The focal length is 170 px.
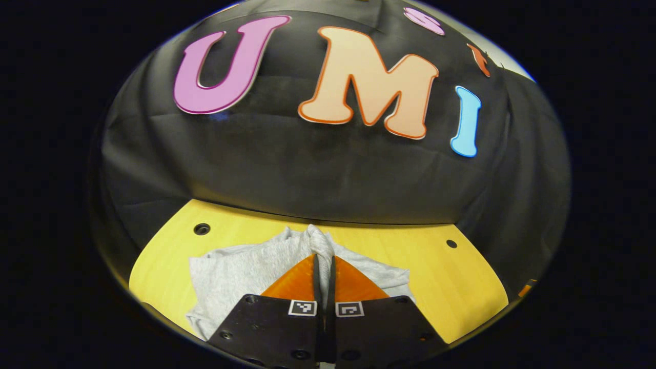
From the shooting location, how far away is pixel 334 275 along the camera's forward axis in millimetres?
102

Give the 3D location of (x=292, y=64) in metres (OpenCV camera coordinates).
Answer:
(-0.072, -0.282, 0.240)

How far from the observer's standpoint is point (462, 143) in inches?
13.96

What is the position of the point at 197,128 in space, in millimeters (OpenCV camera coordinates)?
(-316, -159, 281)

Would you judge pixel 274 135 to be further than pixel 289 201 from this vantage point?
No

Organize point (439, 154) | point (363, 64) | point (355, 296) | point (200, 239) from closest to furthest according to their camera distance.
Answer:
point (355, 296)
point (363, 64)
point (200, 239)
point (439, 154)

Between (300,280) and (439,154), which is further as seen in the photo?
(439,154)

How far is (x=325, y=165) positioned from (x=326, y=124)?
0.359ft

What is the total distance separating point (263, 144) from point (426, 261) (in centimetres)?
55.6

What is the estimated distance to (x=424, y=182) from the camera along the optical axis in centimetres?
42.1

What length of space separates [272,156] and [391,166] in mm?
296

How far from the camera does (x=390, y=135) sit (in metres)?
0.354

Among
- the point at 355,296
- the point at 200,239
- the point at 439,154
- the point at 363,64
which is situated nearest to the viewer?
the point at 355,296

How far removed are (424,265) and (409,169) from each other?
0.313 m

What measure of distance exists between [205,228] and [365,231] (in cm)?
46.4

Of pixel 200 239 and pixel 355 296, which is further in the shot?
pixel 200 239

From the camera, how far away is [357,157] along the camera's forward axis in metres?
0.378

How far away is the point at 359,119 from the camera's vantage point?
0.324 metres

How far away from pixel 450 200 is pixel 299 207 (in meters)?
0.502

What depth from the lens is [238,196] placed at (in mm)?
405

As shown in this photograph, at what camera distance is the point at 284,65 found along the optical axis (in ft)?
0.782

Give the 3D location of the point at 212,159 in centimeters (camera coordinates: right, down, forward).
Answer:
(-29.0, -7.7, 33.4)

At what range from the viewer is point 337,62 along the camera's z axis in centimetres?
24.4
